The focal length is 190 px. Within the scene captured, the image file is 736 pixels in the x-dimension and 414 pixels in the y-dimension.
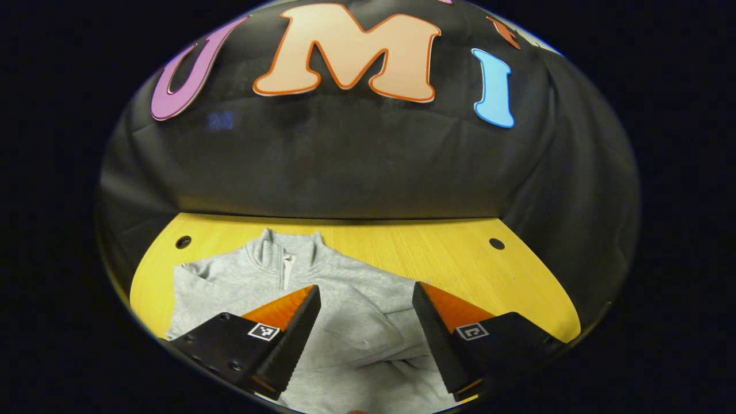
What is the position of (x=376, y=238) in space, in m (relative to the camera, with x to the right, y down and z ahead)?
(0.020, 0.073, 0.397)

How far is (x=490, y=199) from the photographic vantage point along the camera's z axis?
445 millimetres

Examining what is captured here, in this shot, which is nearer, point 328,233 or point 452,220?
point 328,233

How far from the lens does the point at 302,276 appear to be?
0.277 m

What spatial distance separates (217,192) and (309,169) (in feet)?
0.769

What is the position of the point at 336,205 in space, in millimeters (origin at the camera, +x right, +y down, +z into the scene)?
(-73, -10, 420)

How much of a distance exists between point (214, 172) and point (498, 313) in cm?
66.6

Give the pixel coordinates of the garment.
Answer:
[339,305]

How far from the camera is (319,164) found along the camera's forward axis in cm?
35.2

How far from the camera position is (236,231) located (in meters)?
0.350

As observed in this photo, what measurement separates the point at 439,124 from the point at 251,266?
1.525 ft

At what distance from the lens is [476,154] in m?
0.350

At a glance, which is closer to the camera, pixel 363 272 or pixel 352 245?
pixel 363 272

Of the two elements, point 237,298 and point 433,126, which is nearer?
point 237,298

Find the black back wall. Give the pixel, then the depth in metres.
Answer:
(345, 167), 0.366 metres

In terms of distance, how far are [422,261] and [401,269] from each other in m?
0.054

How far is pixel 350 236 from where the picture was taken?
396mm

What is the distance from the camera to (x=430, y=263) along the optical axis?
13.61 inches

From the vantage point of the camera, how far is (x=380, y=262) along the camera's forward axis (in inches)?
13.21

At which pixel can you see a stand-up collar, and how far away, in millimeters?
[287, 248], 324 millimeters

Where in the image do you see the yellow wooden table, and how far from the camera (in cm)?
(460, 259), 36.2 cm
